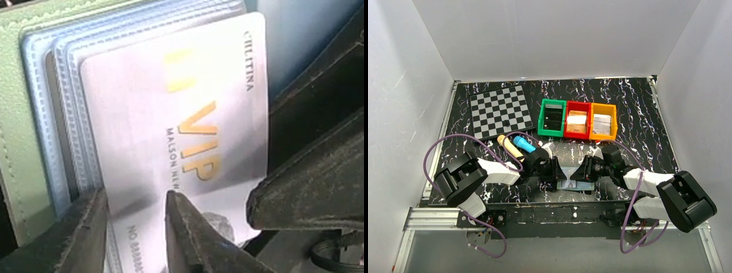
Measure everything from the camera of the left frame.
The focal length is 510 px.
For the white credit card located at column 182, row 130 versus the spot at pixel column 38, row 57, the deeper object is the white credit card located at column 182, row 130.
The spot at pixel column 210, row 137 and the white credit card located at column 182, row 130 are 1.0 cm apart.
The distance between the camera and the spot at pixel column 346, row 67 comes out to 15.9 cm.
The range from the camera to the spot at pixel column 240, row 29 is 13.8 cm.
